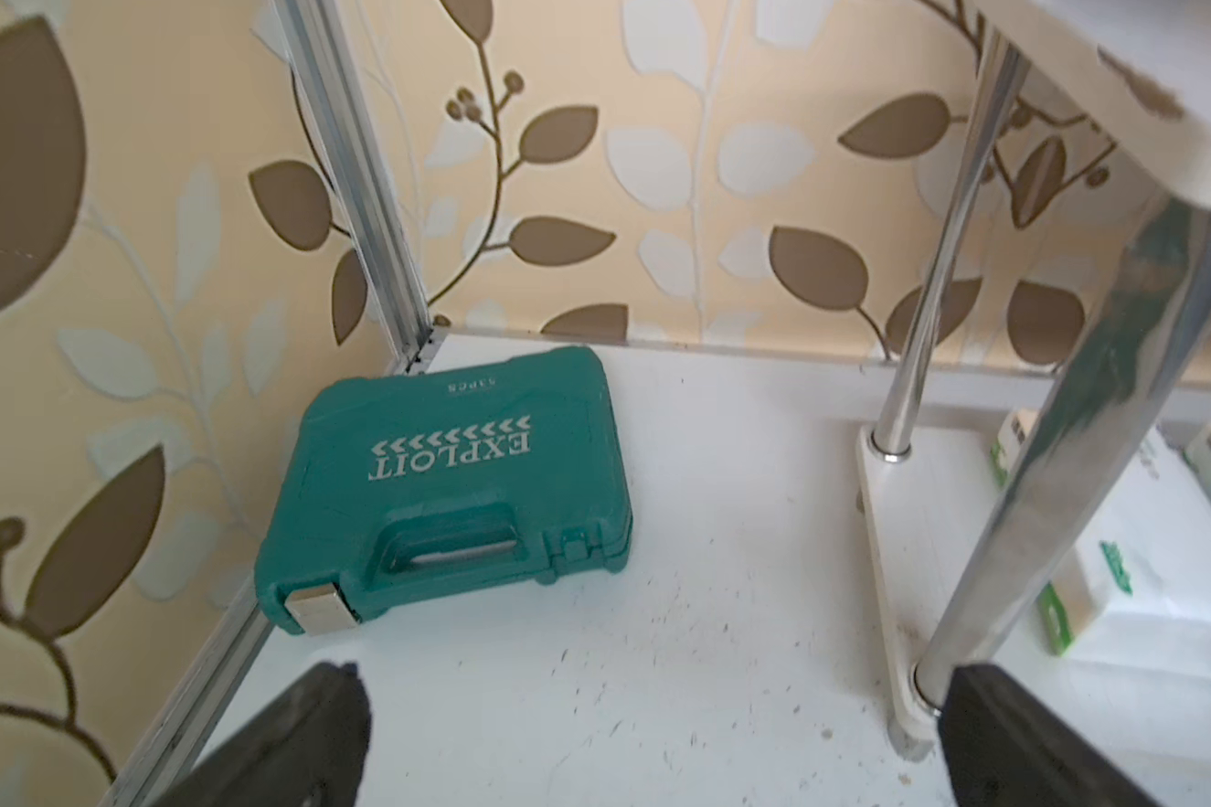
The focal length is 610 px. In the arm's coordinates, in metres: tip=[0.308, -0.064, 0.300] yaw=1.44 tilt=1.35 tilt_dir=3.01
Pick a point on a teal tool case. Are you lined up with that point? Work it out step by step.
Teal tool case: pixel (445, 483)
Spot straight below the gripper: below the picture
Error right in the picture ≈ -0.150 m
Error up in the picture ≈ 0.235 m
Picture right, in the arm's axes = (cos(yaw), sin(yaw)) = (cos(1.44), sin(1.44)) = (0.130, 0.991)
Picture up, in the arm's axes = (-sin(yaw), cos(yaw)) = (-0.991, 0.130)
Move = error right × picture right + error up × picture up = -0.150 × (0.130, 0.991) + 0.235 × (-0.991, 0.130) = (-0.252, -0.118) m
New position = tip + move = (0.308, -0.064) + (-0.252, -0.118) = (0.056, -0.182) m
Distance to move = √((-0.252)² + (-0.118)²) = 0.278 m
Lined up (within 0.02 m)? 0.278 ≥ 0.02, so no
